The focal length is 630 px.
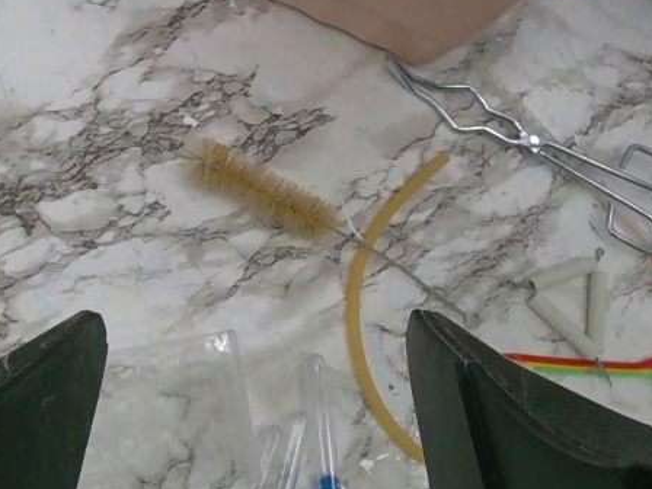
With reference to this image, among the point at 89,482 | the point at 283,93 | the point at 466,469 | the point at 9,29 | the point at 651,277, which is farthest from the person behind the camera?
the point at 651,277

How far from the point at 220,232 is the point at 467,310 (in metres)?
0.163

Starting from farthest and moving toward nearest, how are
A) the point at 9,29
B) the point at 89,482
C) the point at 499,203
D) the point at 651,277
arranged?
the point at 651,277 > the point at 499,203 > the point at 9,29 > the point at 89,482

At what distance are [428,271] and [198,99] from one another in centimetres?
17.6

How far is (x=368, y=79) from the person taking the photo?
0.416 m

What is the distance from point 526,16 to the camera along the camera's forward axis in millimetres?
476

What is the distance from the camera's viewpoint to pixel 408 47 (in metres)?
0.403

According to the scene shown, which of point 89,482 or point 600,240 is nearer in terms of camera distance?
point 89,482

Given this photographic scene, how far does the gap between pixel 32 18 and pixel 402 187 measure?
0.241 metres

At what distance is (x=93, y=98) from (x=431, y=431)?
295mm

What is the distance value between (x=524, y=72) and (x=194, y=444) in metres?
0.341

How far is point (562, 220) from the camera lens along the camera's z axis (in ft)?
1.458

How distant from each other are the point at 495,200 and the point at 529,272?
53 mm

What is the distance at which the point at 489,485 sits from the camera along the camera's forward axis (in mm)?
94

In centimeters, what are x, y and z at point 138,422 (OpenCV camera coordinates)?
(-9.7, 9.2, 32.0)

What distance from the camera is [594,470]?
0.212ft

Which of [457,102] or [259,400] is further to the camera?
[457,102]

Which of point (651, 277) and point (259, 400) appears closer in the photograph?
point (259, 400)

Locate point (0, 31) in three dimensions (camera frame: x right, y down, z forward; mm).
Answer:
(-182, -119, 340)

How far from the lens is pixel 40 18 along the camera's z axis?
350mm

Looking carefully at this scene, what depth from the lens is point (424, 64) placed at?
426 millimetres

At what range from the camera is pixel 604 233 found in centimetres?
45.5

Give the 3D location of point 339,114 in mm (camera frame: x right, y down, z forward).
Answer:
(8, -83, 403)
